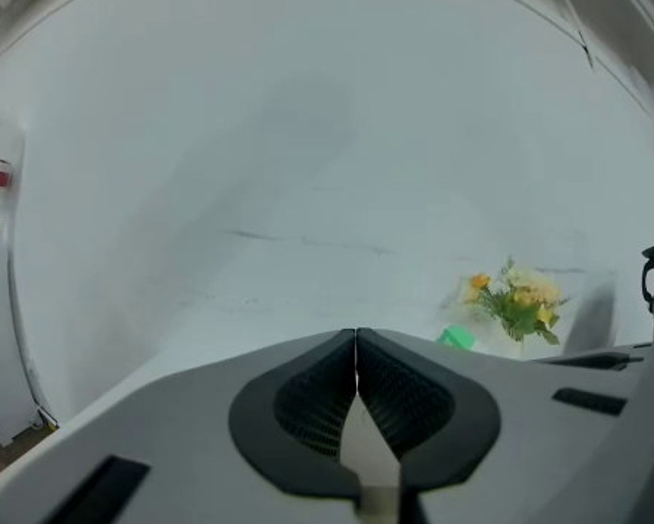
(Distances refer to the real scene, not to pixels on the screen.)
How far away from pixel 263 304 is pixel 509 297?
45.6 centimetres

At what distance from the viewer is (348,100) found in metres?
0.376

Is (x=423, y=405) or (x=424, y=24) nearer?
(x=423, y=405)

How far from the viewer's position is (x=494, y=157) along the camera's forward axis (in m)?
0.387

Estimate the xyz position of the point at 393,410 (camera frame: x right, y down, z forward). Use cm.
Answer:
(2.6, 6.4, 8.5)

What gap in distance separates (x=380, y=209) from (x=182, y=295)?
1.420 feet

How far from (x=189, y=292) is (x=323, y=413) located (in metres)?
0.434

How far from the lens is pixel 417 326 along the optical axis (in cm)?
43.1

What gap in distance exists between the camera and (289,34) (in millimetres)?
354

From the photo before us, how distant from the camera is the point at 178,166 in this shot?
0.395 metres

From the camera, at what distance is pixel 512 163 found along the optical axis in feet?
1.271

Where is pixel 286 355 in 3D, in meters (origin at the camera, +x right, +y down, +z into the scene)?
(-0.017, 0.038, 0.089)

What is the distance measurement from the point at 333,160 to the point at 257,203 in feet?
0.543

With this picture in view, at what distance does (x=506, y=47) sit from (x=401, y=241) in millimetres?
704

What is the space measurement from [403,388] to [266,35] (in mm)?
654

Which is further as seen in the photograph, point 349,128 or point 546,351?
point 546,351

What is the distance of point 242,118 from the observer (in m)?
0.382

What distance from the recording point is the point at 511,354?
0.318 m

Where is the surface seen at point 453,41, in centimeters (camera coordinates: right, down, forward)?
(31.8, -56.8, 34.6)

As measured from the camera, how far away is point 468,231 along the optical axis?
0.407 m

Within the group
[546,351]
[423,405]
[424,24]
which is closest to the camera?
[423,405]

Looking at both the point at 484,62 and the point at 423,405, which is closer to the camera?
the point at 423,405

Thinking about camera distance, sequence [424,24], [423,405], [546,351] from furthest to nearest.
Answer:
[546,351] > [424,24] > [423,405]
